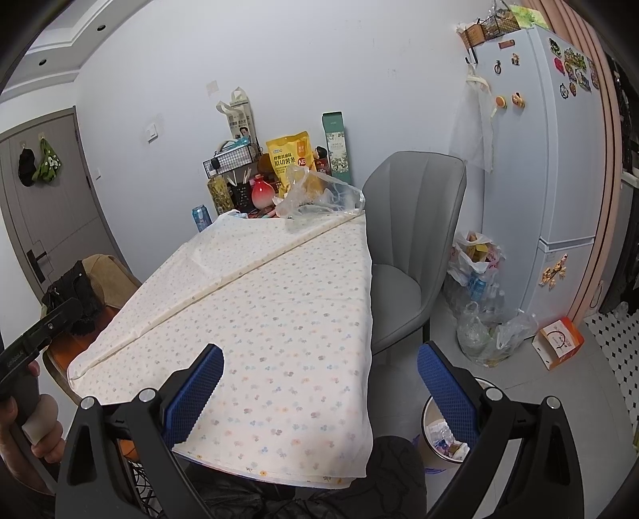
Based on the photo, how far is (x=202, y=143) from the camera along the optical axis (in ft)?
3.58

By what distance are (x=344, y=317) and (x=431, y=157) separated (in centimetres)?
69.2

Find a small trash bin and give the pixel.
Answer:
(443, 435)

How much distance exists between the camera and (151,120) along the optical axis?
99.6 cm

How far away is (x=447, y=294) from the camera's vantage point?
4.325ft

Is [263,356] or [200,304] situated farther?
[200,304]

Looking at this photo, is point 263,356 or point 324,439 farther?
point 263,356

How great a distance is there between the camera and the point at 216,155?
0.99 meters

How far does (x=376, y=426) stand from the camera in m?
0.85

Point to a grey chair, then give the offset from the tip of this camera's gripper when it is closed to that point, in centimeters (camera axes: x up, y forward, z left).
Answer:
(411, 240), offset (16.3, 73.8, -34.4)

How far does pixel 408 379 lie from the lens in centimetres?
99.5

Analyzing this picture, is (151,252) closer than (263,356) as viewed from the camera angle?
No

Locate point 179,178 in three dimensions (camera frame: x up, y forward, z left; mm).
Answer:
(567, 1210, 830)

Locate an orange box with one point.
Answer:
[559,343]

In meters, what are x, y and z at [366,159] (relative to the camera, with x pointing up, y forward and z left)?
(0.555, 1.080, -0.225)

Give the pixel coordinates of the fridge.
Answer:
(539, 160)

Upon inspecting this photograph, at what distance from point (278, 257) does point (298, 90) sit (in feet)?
2.89

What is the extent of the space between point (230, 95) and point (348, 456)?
1.41 meters

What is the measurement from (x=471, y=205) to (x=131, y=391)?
1530 mm

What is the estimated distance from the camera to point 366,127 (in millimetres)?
995

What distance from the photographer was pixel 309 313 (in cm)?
41.1
